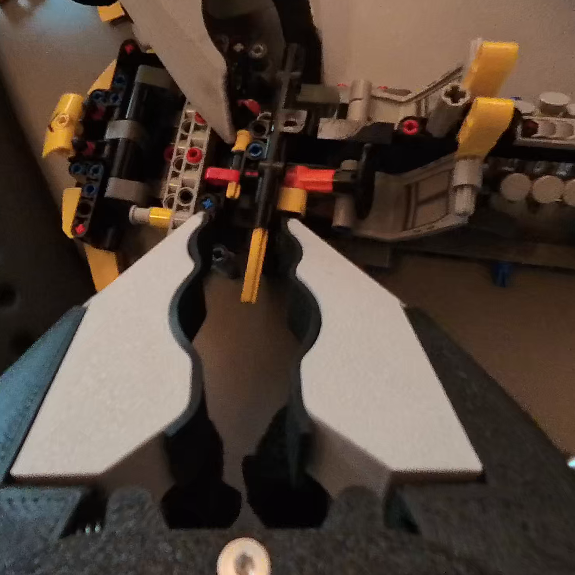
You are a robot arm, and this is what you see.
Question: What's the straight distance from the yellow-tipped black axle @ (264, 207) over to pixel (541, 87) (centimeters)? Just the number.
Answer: 12.4

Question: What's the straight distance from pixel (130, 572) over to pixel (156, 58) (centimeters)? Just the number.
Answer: 18.0

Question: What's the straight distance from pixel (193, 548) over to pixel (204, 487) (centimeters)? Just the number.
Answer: 11.2

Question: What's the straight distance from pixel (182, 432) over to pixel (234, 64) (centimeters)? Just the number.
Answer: 14.7

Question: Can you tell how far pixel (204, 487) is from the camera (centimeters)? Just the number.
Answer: 15.5

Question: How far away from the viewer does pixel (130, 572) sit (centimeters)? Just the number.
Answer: 5.0

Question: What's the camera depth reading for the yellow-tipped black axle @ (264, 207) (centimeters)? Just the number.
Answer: 13.7

